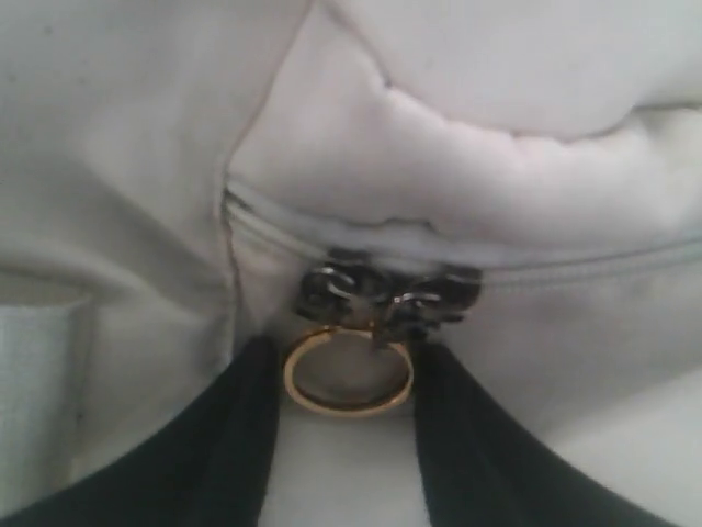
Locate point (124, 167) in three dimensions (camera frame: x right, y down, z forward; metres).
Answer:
(-0.037, -0.012, 0.089)

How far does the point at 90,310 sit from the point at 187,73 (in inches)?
1.79

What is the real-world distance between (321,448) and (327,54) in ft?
0.264

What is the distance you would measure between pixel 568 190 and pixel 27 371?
0.310 feet

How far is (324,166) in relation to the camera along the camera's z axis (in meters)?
0.086

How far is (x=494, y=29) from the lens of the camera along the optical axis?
0.266 feet

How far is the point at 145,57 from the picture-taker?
8.3cm

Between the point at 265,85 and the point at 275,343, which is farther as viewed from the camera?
the point at 275,343

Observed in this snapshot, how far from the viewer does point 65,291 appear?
95mm

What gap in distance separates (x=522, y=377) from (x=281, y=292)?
0.055 m

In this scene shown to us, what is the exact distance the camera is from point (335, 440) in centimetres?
11.7

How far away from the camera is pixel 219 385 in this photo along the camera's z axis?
9.3 centimetres

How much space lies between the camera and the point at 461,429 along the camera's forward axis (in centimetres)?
8.5

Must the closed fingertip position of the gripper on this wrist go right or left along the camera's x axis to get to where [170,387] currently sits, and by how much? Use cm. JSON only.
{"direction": "left", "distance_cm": 3.5}

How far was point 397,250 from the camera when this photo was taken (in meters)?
0.096

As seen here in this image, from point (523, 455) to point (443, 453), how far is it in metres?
0.020

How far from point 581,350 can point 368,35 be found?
0.077 meters

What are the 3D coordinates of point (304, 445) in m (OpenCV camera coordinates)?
(-0.010, 0.044, 0.116)

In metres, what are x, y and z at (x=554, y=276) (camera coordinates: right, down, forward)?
(0.038, 0.007, 0.101)

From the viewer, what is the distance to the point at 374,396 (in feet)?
0.374

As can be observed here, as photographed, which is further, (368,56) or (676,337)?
(676,337)

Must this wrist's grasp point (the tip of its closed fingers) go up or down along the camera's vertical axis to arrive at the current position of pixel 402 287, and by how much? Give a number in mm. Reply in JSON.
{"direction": "up", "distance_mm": 23}

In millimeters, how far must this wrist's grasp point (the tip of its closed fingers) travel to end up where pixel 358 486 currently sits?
21

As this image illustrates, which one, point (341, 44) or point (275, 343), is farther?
point (275, 343)

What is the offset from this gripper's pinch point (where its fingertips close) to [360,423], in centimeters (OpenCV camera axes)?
(0.3, 0.8, -0.2)
